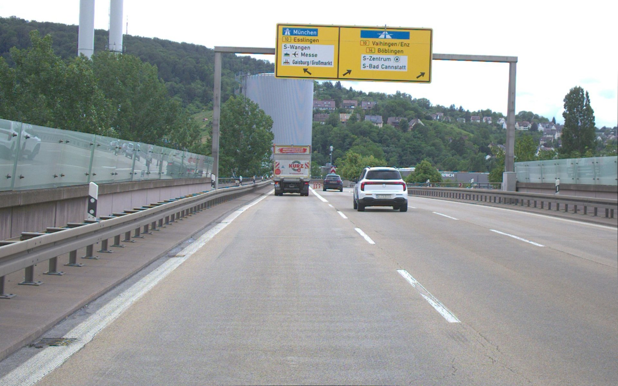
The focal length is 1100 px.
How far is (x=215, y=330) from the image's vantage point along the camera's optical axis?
10791 millimetres

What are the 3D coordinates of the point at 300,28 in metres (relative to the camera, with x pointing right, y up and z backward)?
(-0.33, 8.15, -56.23)

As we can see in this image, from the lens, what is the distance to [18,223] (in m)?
16.1

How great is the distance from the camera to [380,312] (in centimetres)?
1221

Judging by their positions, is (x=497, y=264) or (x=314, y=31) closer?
(x=497, y=264)

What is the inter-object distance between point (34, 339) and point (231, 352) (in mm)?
1761

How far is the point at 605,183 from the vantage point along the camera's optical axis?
40.5 meters

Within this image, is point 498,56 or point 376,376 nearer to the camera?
point 376,376

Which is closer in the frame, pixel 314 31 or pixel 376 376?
pixel 376 376

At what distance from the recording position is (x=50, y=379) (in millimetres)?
8038

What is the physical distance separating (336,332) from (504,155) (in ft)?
180

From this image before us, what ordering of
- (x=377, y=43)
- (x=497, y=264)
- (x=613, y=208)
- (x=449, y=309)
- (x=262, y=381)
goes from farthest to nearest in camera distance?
1. (x=377, y=43)
2. (x=613, y=208)
3. (x=497, y=264)
4. (x=449, y=309)
5. (x=262, y=381)

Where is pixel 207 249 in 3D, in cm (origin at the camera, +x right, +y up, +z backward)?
(-191, -115, -2120)

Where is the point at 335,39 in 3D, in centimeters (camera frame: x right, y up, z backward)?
(145, 756, -5618)

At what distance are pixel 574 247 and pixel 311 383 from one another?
1586 cm

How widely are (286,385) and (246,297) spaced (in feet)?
17.7

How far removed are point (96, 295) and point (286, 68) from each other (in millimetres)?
44048

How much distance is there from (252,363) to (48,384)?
1.70 m

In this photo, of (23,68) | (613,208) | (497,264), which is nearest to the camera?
(497,264)

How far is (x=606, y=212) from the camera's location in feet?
121

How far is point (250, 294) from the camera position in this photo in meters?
13.8

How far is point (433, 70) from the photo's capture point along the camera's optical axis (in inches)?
2215

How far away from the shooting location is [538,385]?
26.4 feet
